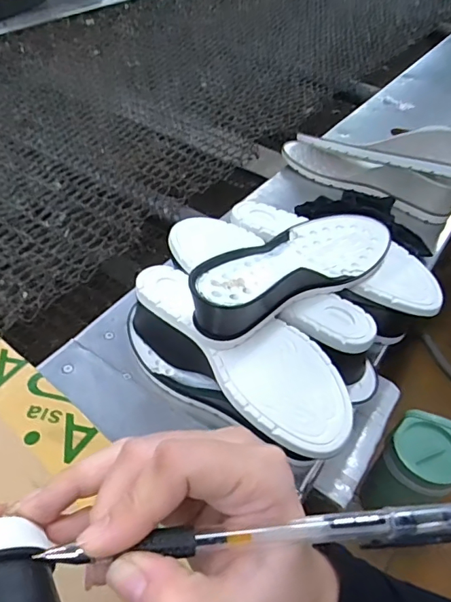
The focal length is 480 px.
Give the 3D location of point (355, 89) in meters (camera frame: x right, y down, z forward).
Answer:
(0.278, -0.452, 1.030)

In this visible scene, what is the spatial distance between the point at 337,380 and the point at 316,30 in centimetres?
118.9

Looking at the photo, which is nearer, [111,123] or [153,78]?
[111,123]

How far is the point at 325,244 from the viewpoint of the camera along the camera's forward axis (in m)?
0.493

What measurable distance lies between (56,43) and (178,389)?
38.78 inches

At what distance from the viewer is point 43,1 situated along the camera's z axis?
4.077ft

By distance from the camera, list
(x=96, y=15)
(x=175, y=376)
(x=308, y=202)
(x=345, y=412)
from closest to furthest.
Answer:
(x=345, y=412) → (x=175, y=376) → (x=308, y=202) → (x=96, y=15)

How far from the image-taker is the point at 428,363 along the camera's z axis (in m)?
1.510

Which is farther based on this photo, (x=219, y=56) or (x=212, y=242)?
(x=219, y=56)

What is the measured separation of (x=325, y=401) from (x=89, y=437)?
0.197m

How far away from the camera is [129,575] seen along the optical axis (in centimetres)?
16.0

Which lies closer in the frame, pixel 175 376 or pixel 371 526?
pixel 371 526

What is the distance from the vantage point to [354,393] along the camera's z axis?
1.514ft

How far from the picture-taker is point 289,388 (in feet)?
1.266

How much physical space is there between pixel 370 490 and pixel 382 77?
3.118ft

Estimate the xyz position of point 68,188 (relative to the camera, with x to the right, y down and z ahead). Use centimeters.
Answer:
(-22.8, -16.4, 70.2)

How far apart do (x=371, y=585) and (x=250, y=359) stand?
7.65 inches

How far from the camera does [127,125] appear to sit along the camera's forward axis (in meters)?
0.849

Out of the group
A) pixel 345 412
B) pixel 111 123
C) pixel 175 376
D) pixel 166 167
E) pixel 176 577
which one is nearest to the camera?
pixel 176 577

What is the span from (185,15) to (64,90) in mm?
529

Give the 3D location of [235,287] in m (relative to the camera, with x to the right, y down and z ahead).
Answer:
(0.008, -0.011, 0.392)

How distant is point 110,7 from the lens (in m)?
1.261

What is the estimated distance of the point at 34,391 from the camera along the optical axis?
16.99 inches
